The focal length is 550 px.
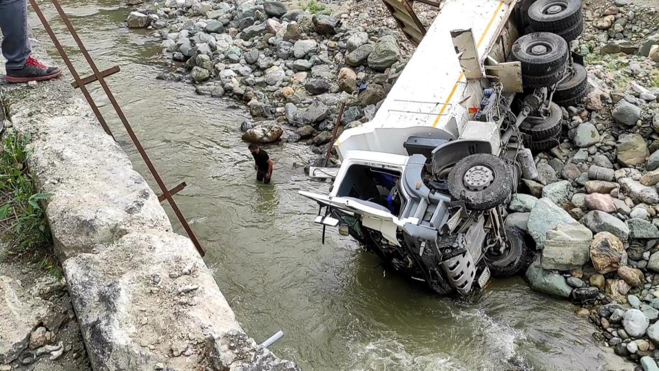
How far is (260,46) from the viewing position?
13.2 m

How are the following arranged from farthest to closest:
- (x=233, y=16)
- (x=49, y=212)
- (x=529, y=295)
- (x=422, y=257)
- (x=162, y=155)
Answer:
1. (x=233, y=16)
2. (x=162, y=155)
3. (x=529, y=295)
4. (x=422, y=257)
5. (x=49, y=212)

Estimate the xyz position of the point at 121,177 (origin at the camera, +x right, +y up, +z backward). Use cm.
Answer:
(-185, 7, -488)

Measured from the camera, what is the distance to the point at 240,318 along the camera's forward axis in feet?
21.9

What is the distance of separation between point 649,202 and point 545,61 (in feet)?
7.17

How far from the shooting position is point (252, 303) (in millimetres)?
6887

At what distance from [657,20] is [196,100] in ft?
30.3

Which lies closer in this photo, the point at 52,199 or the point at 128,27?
the point at 52,199

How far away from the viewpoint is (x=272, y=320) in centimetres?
662

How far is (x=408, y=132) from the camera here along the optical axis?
623 cm

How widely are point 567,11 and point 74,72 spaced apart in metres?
6.35

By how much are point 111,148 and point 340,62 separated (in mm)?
7383

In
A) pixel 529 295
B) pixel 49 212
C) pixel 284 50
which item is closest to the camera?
pixel 49 212

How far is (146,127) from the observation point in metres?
10.9

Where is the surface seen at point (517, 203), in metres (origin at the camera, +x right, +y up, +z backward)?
(2.51, -0.23, -7.33)

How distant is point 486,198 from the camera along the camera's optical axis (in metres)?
5.42

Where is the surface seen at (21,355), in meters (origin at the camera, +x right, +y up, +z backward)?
(-1.94, -1.07, -3.44)

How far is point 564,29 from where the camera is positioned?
7566mm

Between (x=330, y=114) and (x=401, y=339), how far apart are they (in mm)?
5339

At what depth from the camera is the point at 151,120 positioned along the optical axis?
1114 cm

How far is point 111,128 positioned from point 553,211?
821cm

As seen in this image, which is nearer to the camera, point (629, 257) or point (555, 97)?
point (629, 257)

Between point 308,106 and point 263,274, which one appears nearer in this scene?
point 263,274
